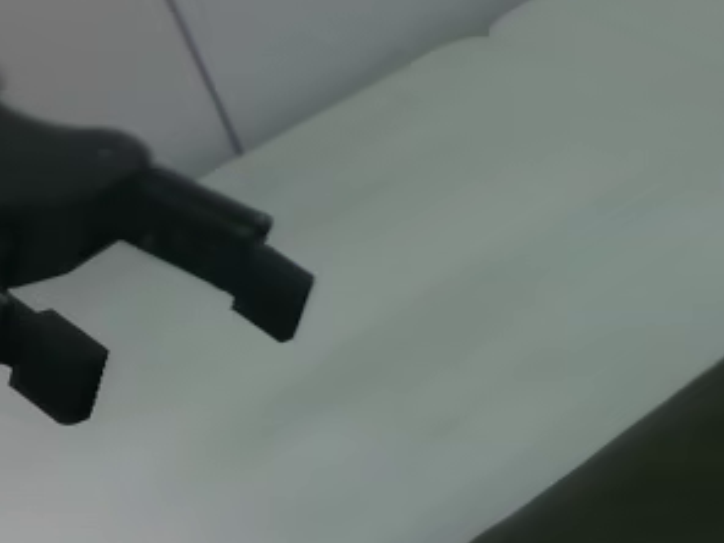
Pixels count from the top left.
**Tell me the distance between the camera and point (143, 370).**
66.4 centimeters

**How far from the camera would you say point (218, 502) is?**
54.8 centimeters

**Would you say point (8, 35) sits under 30 centimeters away from the camera? (yes/no)**
no

**Assess if point (443, 527) is at a larger distance from the camera than point (184, 500). (yes/no)**
no

**I want to know how far point (143, 370) is from point (443, 527).**
22.1 centimeters

**distance camera point (666, 463)**
46.9 centimeters

**Depth of point (629, 478) from the viewer?**
47.0 centimeters

